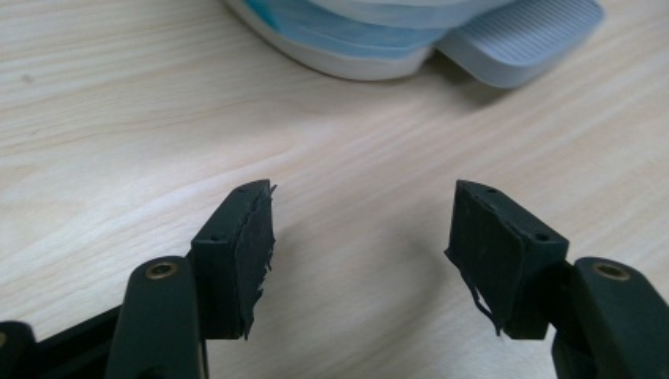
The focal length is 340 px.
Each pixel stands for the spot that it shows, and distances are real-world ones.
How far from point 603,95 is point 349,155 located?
13.3 centimetres

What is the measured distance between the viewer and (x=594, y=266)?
61 millimetres

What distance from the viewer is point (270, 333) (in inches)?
3.94

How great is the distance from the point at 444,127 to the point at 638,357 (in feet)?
0.364

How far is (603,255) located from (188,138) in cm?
15.9

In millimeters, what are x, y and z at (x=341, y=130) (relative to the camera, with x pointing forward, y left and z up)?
(138, -3, 24)

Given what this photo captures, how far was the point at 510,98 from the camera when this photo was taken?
157mm

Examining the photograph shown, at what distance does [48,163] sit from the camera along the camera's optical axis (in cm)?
11.8

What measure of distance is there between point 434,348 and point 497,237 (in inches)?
1.90

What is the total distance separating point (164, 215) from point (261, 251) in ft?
0.163

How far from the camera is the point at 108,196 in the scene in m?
0.114

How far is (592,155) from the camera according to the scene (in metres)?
0.146

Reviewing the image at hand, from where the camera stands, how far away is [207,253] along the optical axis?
6.6 cm

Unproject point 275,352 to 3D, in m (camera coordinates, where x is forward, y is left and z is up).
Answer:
(0.098, 0.017, -0.047)

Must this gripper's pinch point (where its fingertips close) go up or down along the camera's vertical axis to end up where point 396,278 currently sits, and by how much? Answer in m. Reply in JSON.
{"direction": "down", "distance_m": 0.021}

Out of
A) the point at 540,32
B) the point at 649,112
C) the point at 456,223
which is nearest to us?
the point at 456,223

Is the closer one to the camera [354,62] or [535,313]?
[535,313]

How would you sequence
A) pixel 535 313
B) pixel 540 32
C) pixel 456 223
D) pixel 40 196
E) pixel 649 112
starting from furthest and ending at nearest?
pixel 649 112, pixel 540 32, pixel 40 196, pixel 456 223, pixel 535 313

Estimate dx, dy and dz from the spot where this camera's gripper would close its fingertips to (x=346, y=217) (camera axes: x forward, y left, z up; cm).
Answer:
(0.7, 0.6, -0.2)

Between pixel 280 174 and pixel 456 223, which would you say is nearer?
pixel 456 223

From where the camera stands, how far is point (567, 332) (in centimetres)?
6.1

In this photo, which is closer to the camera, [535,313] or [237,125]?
[535,313]

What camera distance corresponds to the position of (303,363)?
3.83 inches

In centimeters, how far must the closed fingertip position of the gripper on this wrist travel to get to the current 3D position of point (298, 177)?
2.8

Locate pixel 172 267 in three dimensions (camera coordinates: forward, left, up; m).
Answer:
(0.064, 0.031, -0.015)

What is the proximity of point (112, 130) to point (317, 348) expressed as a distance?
4.22 inches

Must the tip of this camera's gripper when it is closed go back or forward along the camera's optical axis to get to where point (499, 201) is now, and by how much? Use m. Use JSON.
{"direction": "back", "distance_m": 0.035}
